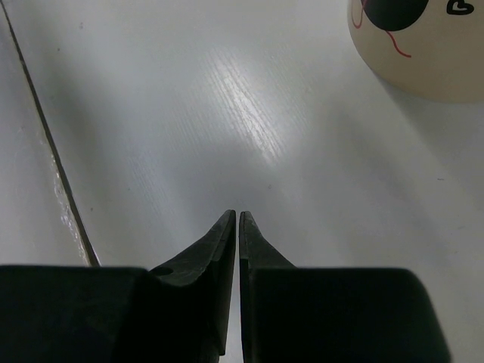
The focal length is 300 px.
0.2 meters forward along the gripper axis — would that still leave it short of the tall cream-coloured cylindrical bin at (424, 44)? no
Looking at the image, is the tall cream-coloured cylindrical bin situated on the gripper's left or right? right
